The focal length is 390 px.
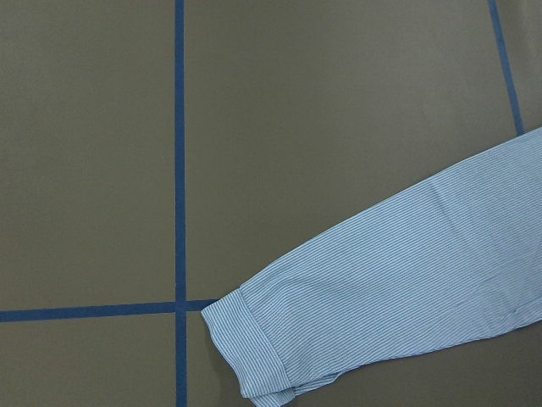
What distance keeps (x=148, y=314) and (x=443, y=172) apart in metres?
0.35

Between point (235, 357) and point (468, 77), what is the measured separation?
42.0cm

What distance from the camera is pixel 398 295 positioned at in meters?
0.41

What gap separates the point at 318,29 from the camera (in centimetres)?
46.9

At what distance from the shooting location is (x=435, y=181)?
0.44 meters

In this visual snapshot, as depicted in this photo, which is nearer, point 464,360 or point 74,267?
point 74,267

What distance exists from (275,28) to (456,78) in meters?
0.23

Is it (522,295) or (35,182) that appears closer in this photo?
(35,182)

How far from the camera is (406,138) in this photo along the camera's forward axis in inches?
17.76

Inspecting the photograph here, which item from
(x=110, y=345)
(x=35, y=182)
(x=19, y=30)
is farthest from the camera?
(x=19, y=30)

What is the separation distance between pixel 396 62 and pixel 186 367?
410mm

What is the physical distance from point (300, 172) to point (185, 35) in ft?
0.67

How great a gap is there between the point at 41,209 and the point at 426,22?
49.0 centimetres

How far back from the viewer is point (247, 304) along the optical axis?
15.16 inches

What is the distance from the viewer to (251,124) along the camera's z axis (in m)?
0.43

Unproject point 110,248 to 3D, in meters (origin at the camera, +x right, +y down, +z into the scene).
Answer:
(-0.157, 0.041, 0.383)

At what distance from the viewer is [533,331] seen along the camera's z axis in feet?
1.37

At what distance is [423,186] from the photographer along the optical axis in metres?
0.44

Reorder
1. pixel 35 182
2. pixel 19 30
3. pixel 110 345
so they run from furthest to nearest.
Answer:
1. pixel 19 30
2. pixel 35 182
3. pixel 110 345

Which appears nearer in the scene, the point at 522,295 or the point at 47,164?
the point at 47,164

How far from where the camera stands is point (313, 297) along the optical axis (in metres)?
0.40

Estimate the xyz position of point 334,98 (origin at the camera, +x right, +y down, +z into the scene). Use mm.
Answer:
(73, -123, 451)

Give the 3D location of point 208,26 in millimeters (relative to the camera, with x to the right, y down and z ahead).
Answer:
(-72, -205, 452)
